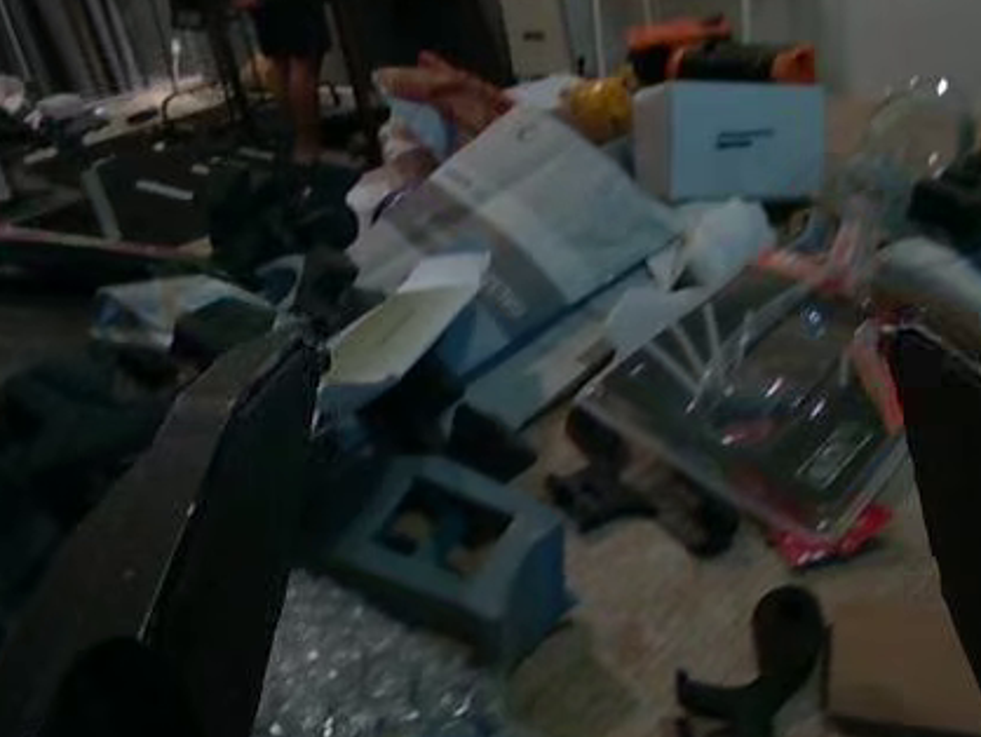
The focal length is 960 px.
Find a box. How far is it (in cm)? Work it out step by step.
Position in the image: (712, 142)
Edges: (634, 142), (824, 142)
Size in the image = 824 - 634 = 190 px
Actual size ~ 11.6 cm
Distance from the camera = focal length * actual size / size in the image = 960 * 11.6 / 190 = 58.6 cm
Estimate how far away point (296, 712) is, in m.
0.242
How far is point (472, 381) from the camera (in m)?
0.454
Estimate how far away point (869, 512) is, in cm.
32.8
